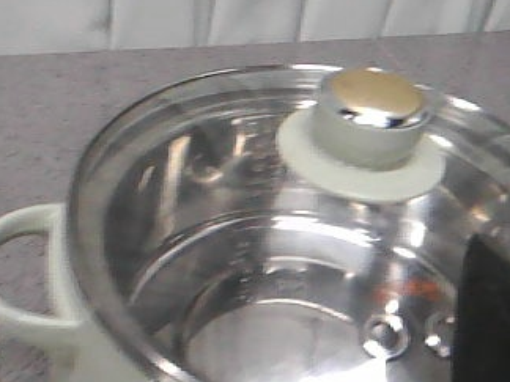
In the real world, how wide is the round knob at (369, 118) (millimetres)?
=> 40 mm
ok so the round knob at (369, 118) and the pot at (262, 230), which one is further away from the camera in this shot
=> the pot
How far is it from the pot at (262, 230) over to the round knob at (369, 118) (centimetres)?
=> 16.3 cm
